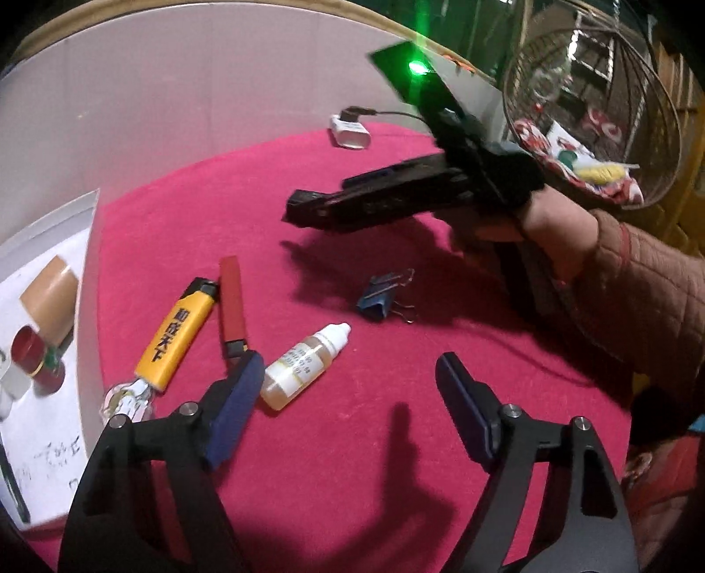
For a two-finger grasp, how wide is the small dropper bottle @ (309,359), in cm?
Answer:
1.9 centimetres
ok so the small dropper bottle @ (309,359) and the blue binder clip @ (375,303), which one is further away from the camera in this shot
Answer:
the blue binder clip
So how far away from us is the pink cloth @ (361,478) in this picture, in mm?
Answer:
108 millimetres
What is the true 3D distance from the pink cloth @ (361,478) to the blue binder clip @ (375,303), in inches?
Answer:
4.0 inches
